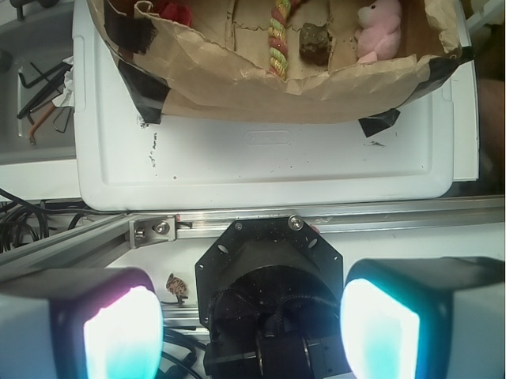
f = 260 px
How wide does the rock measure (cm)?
3.2 centimetres
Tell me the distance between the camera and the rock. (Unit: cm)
26.1 centimetres
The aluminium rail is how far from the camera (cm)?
30.0 centimetres
